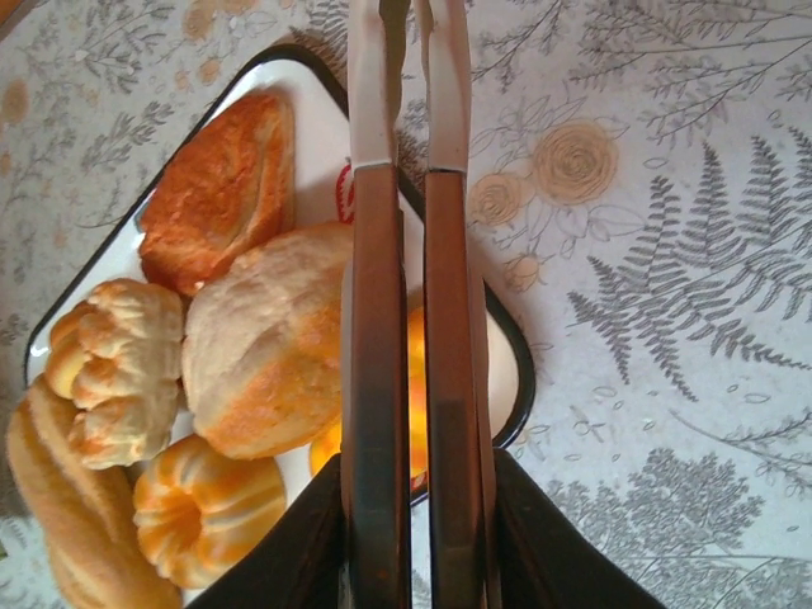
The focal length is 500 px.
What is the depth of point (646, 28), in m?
0.221
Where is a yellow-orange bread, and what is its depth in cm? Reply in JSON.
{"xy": [221, 202], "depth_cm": 27.3}
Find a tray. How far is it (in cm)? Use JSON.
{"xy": [288, 69], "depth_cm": 29.0}
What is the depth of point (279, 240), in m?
0.234
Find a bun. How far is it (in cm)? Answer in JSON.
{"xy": [263, 326], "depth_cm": 21.6}
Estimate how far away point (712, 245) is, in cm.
21.1
